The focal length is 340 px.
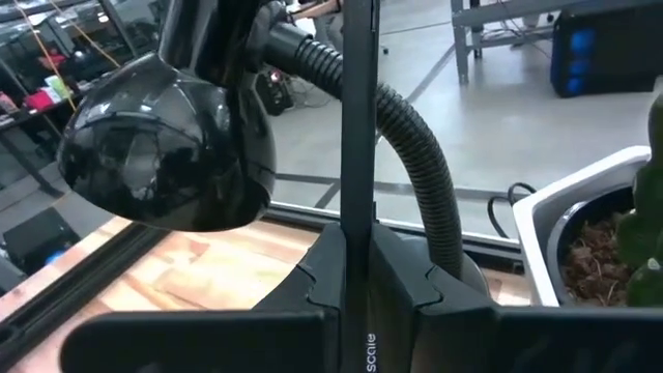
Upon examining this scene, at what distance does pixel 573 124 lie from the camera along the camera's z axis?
1793 mm

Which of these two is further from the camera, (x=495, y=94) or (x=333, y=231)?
(x=495, y=94)

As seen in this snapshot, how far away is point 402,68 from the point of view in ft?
11.09

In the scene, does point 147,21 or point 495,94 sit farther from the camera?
point 147,21

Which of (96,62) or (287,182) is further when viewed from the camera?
(96,62)

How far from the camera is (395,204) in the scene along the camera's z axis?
172.8 cm

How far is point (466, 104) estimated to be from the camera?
2380 millimetres

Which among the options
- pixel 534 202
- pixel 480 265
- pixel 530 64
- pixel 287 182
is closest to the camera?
pixel 534 202

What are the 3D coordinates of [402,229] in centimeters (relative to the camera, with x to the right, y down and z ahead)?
(7.5, 4.6, 34.8)

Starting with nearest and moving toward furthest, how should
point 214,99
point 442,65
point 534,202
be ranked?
point 534,202
point 214,99
point 442,65

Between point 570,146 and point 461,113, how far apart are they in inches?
29.73

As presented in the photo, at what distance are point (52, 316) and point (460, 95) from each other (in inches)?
103.24

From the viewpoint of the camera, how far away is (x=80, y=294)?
0.43 metres

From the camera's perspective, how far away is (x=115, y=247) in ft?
1.62

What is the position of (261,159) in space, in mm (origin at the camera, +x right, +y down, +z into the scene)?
(-42, -16, 211)

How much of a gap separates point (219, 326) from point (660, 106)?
14.9 cm

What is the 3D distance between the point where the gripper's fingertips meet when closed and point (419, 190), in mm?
88

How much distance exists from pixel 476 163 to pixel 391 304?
6.229ft

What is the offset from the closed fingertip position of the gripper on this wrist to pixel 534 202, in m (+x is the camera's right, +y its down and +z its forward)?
(0.088, -0.010, 0.052)

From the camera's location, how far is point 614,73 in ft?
5.92

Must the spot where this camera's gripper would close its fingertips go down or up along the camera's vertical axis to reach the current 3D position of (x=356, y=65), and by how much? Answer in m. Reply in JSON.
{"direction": "up", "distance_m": 0.050}

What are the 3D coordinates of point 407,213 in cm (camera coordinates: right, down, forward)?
(37.9, 14.1, 163.8)

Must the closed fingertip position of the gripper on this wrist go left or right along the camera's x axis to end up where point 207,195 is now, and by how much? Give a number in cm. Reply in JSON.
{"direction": "left", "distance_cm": 7.9}

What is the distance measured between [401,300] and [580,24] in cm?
231.1

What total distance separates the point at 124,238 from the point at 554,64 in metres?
2.31

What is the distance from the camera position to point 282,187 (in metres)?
2.20

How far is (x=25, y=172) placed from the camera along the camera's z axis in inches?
131.31
